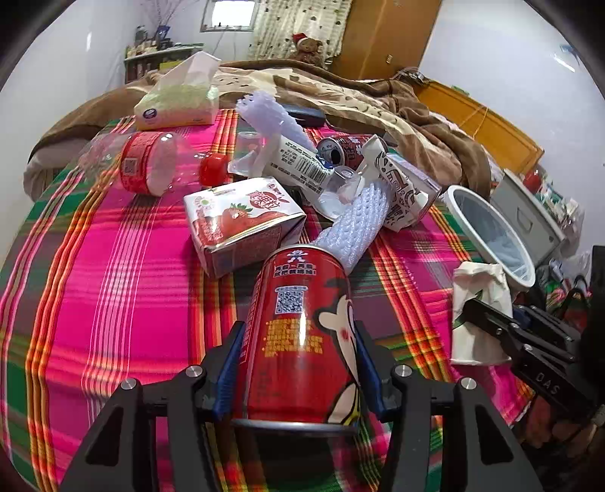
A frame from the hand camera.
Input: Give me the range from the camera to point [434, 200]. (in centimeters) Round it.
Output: I'd say 20 centimeters.
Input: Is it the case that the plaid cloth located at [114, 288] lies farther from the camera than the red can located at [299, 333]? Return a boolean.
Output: True
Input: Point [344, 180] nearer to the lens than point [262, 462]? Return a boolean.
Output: False
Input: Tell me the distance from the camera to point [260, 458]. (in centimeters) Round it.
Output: Around 9 centimeters.
